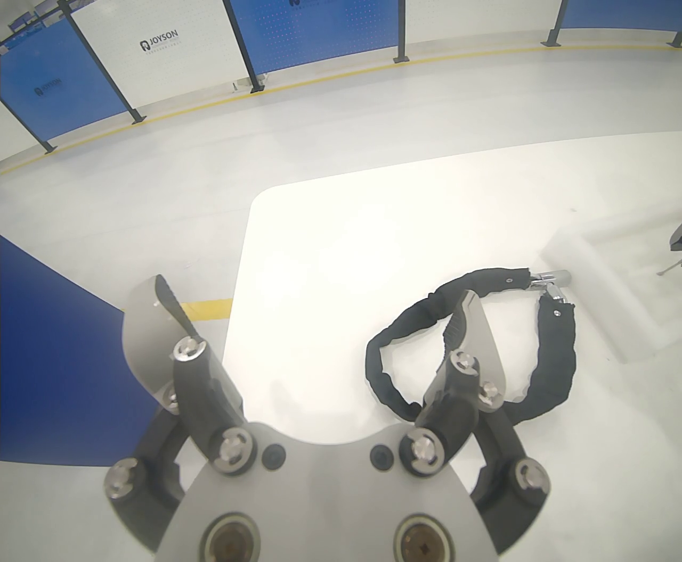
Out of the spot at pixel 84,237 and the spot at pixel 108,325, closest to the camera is the spot at pixel 108,325.
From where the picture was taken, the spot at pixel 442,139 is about one hundred sixty-four centimetres away.
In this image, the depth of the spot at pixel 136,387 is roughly seventy-nine centimetres.
